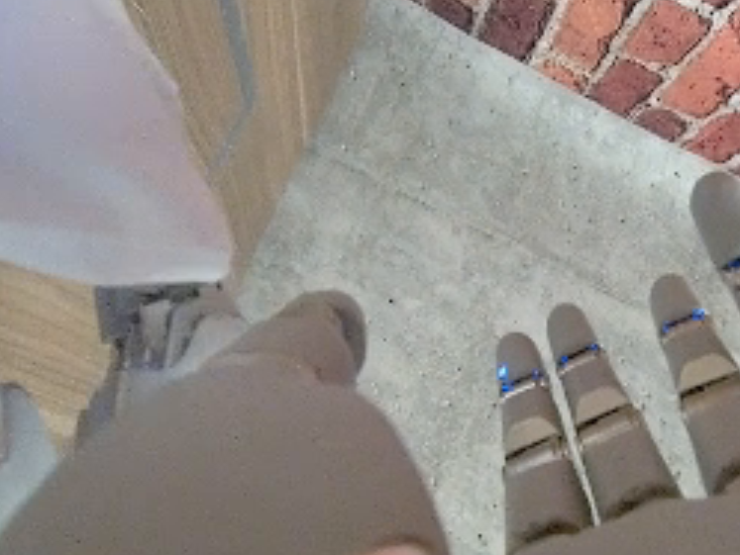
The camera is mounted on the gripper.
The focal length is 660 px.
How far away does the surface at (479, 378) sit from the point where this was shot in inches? From the lens, the surface at (479, 378) is about 30.6 in away.
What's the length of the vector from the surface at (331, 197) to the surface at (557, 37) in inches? Straight-line distance, the surface at (331, 197) to the surface at (557, 37): 12.1 in.
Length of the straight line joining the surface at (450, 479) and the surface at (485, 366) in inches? The distance from the surface at (450, 479) to the surface at (485, 366) is 5.1 in.
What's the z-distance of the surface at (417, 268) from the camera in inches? The distance from the camera to the surface at (417, 268) comes out to 31.7 in.
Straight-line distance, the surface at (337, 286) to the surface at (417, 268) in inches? The actual distance between the surface at (337, 286) and the surface at (417, 268) is close to 3.7 in.
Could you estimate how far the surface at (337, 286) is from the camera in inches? In this image, the depth of the surface at (337, 286) is roughly 31.2 in.
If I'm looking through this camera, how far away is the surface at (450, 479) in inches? Relative to the camera, the surface at (450, 479) sits at a depth of 29.3 in.
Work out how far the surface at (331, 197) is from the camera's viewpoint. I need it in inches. Along the camera's viewing axis, the surface at (331, 197) is 32.2 in out.
